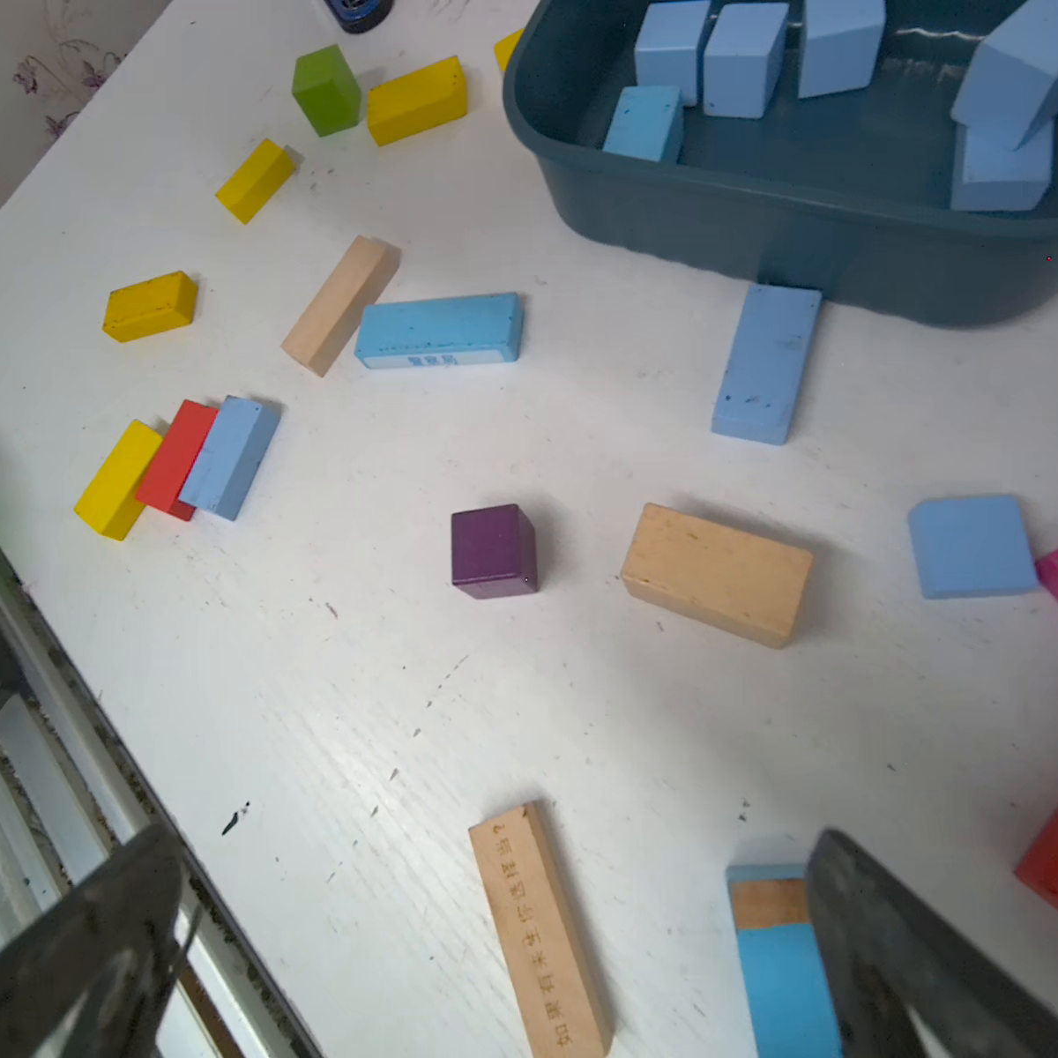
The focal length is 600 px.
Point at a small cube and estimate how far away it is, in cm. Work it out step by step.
Location: (973, 547)
Endpoints: (969, 497), (977, 597)
Apparent span = sqrt((977 - 969)^2 + (597 - 497)^2) = 100 px
Actual span: about 3.3 cm
Distance from the camera = focal length * actual span / apparent span = 600 * 3.3 / 100 = 19.8 cm
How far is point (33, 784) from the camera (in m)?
0.309
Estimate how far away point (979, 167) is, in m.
0.236
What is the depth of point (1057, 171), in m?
0.242
